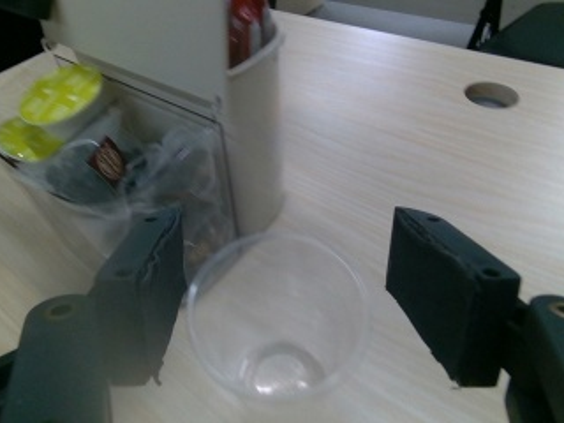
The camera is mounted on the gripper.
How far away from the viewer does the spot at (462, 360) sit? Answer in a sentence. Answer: The spot at (462, 360) appears at a camera distance of 8 cm.
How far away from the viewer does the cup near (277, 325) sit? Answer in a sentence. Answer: The cup near (277, 325) appears at a camera distance of 22 cm.
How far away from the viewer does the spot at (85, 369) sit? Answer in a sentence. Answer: The spot at (85, 369) appears at a camera distance of 5 cm.
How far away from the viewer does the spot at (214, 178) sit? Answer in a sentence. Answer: The spot at (214, 178) appears at a camera distance of 21 cm.
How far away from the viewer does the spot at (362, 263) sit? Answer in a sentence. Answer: The spot at (362, 263) appears at a camera distance of 27 cm.
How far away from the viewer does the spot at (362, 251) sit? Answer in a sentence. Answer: The spot at (362, 251) appears at a camera distance of 28 cm.
